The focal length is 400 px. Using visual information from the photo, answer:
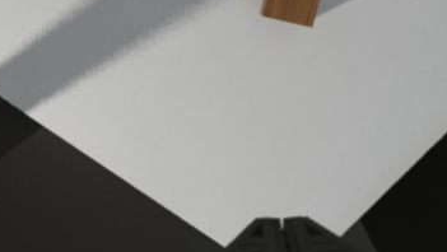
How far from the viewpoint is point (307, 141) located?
380 mm

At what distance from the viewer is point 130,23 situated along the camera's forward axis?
34.9 cm

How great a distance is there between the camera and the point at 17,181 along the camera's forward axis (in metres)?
1.322

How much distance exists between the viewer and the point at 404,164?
0.385 meters

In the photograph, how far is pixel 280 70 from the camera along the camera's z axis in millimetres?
359

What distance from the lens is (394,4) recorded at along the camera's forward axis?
33.7 cm

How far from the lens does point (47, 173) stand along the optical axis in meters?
1.310

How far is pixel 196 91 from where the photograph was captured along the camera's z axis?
367mm
